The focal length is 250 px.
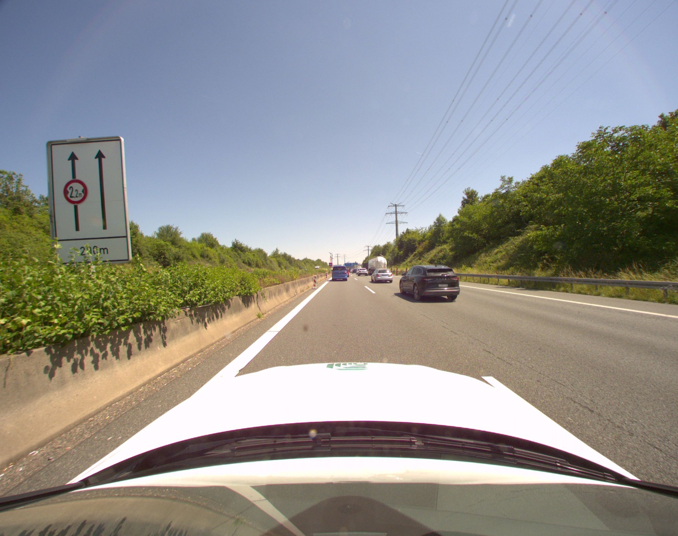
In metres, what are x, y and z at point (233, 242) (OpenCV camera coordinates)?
(-30.79, -6.74, 71.05)

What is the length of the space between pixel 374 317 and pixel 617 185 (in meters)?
17.7

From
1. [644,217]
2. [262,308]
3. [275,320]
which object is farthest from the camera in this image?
[644,217]

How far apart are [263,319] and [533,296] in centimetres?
1224

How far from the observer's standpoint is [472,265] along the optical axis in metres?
31.4

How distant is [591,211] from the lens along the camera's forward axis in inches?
623

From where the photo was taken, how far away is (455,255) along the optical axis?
133 ft

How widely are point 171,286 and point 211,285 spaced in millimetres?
1217

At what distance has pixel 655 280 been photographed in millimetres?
10338

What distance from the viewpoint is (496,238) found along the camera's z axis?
33594 millimetres

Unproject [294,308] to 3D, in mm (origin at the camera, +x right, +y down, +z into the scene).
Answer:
(-1895, 1593, 9849)

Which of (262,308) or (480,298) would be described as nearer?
(262,308)

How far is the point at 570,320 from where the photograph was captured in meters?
6.81

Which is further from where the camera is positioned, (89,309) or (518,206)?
(518,206)

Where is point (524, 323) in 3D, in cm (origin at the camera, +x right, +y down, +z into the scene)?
(465, 144, 653)

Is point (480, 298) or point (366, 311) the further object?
point (480, 298)

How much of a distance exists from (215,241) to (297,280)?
2180 inches

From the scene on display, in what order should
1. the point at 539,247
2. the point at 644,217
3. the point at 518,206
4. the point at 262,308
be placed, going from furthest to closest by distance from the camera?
the point at 518,206, the point at 539,247, the point at 644,217, the point at 262,308

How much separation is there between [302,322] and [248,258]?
236ft

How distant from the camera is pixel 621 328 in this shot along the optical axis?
5932mm

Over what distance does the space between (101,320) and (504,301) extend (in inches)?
477

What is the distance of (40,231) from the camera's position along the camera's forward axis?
22.8 m

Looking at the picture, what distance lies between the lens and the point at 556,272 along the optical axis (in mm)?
18445
